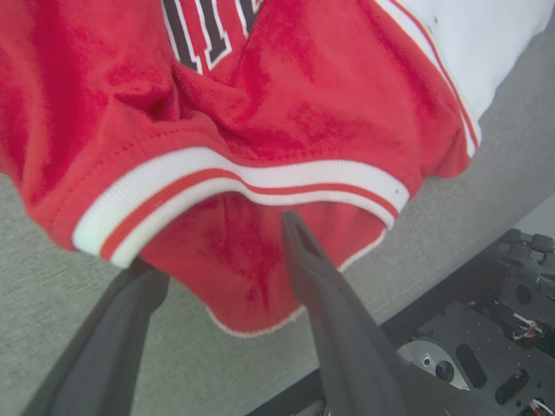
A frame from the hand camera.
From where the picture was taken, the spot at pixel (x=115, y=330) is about 60 millimetres away.
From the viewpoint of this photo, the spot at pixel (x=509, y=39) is 168 millimetres away.
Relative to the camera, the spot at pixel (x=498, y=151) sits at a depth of 172 millimetres.
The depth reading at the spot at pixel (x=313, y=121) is 118 millimetres.
